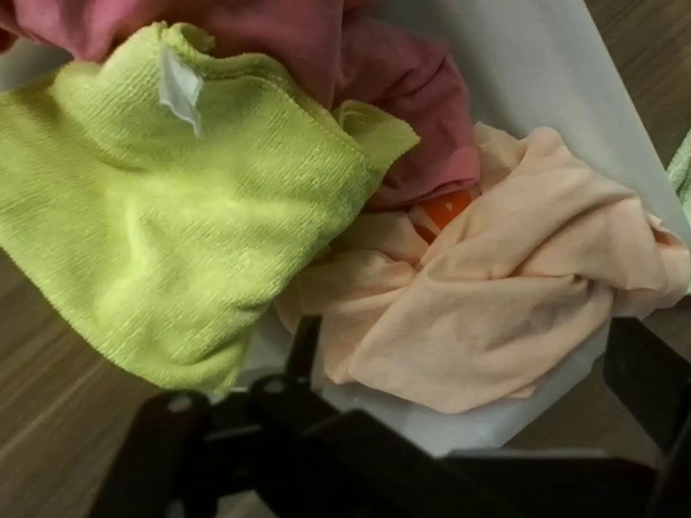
<question>How far would I have to move to get from the point at column 163, row 473 to the point at column 368, row 447 in a straight line, in cm?</question>
<answer>3.5 cm</answer>
<question>From the camera's point of view, how much farther is the point at column 502, row 70 than the point at column 368, row 447, in cm?</question>
<answer>23.5 cm</answer>
<question>Depth order question: does the point at column 276, row 66 come after the point at column 504, row 38 going away from the camera?</question>
<answer>no</answer>
<question>Is the point at column 80, row 199 more in the foreground than the point at column 163, row 473?</question>
<answer>no</answer>
<question>Between the point at column 504, row 38 and the point at column 111, row 140, how far is it, in cm?</question>
<answer>21.6 cm</answer>
<question>Tell me the distance from the viewpoint to the point at column 111, row 140. (in cm)</question>
<answer>24.2 cm</answer>
